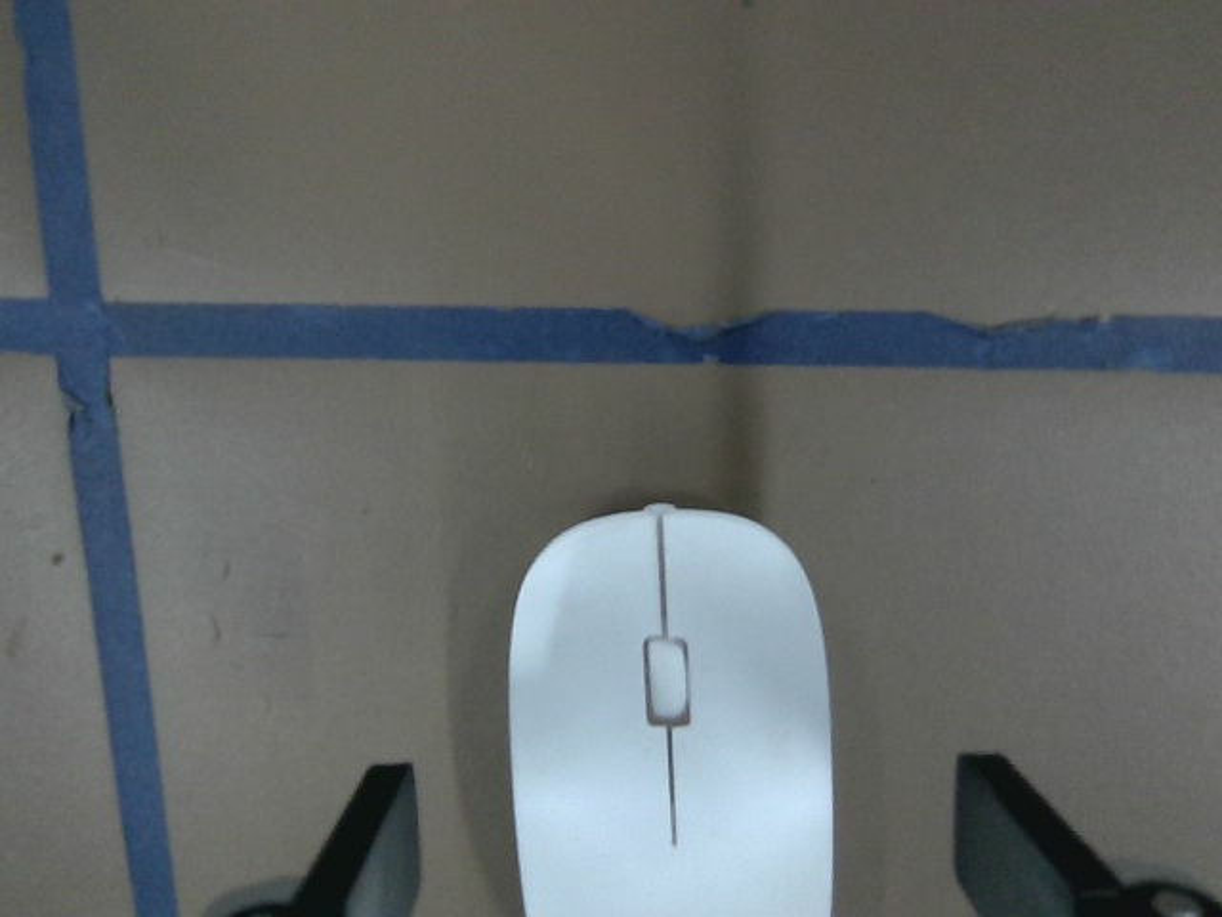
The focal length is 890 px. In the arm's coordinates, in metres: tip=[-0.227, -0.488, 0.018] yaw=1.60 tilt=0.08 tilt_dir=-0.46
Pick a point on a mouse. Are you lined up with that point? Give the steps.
Mouse: pixel (669, 717)
Where the gripper would land: (680, 778)
Offset right in the image ≈ -0.002 m
Offset up in the image ≈ 0.013 m
Image right, in the arm's axes = (cos(yaw), sin(yaw)) = (cos(1.60), sin(1.60)) = (-0.029, 1.000)
Image up, in the arm's axes = (-sin(yaw), cos(yaw)) = (-1.000, -0.029)
Move = offset right × image right + offset up × image up = -0.002 × (-0.029, 1.000) + 0.013 × (-1.000, -0.029) = (-0.013, -0.002) m
New position = tip + move = (-0.227, -0.488) + (-0.013, -0.002) = (-0.240, -0.490) m
Distance to move = √((-0.013)² + (-0.002)²) = 0.013 m
Lined up (within 0.02 m)? 0.013 < 0.02, so yes
